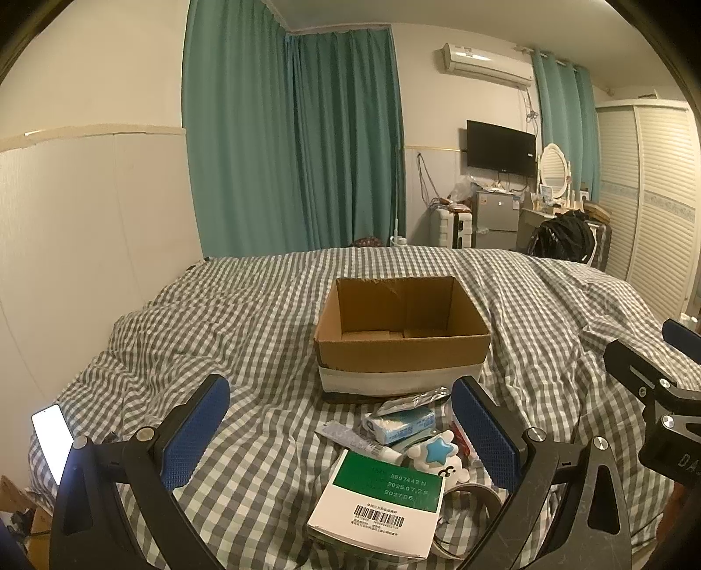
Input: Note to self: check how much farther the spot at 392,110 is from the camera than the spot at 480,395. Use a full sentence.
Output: The spot at 392,110 sits deeper in the scene than the spot at 480,395, by 1.85 m.
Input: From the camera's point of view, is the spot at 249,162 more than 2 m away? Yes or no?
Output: no
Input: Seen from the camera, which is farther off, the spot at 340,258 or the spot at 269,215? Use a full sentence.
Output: Of the spot at 340,258 and the spot at 269,215, the one farther from the camera is the spot at 269,215.
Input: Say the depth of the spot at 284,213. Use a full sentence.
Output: The estimated depth of the spot at 284,213 from the camera is 1.88 m.
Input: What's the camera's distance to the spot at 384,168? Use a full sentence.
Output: The estimated depth of the spot at 384,168 from the camera is 2.22 m.
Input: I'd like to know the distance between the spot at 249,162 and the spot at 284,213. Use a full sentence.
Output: The distance from the spot at 249,162 to the spot at 284,213 is 0.61 m.
